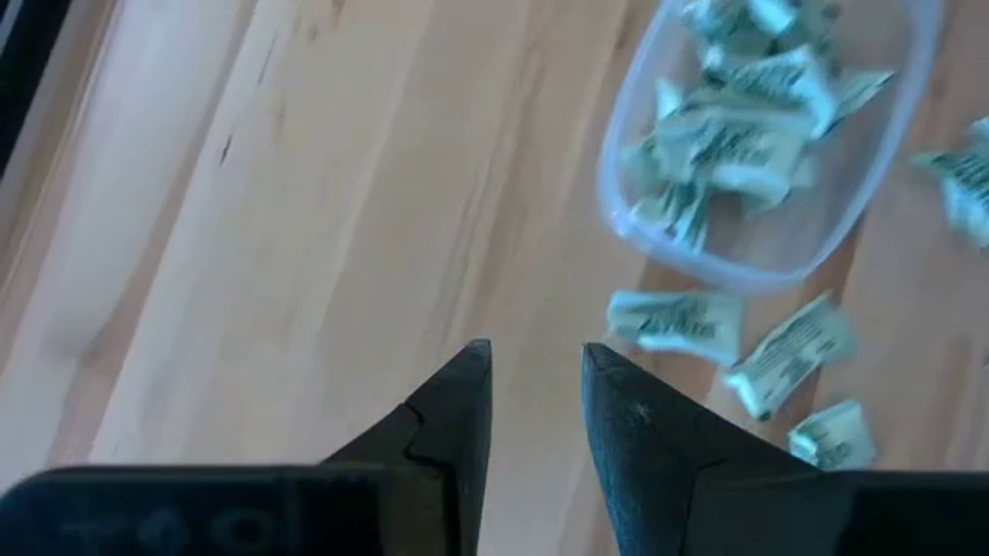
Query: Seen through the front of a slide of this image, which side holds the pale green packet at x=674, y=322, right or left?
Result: right
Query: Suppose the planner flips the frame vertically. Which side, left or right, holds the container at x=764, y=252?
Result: right
